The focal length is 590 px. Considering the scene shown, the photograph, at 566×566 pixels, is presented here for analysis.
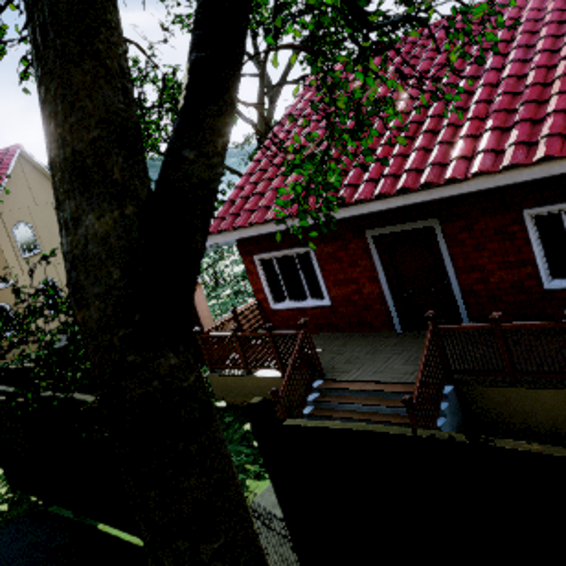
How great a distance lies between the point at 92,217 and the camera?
2.48 m

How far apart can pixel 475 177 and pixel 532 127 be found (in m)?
1.20

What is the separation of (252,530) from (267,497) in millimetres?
7347

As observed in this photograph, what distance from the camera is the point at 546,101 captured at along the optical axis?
8.98 m

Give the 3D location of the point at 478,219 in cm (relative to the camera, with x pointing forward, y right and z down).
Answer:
(1000, 349, -116)

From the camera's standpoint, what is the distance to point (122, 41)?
2.55 meters

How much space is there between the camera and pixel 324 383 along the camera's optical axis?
11.3 metres

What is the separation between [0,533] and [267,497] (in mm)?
5863

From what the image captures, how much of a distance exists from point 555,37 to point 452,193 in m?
3.79

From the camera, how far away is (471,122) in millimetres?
9866

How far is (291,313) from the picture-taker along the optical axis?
568 inches

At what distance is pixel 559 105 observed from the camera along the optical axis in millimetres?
8515

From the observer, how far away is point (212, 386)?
14.1 meters

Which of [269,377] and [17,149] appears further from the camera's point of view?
[17,149]

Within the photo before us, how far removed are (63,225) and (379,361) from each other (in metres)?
9.25

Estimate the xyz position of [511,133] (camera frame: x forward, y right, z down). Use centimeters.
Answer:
(901, 376, -248)

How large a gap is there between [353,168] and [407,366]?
404 cm

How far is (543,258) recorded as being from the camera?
9457 mm

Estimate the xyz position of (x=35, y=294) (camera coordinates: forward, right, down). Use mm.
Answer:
(5833, -2255, 48)
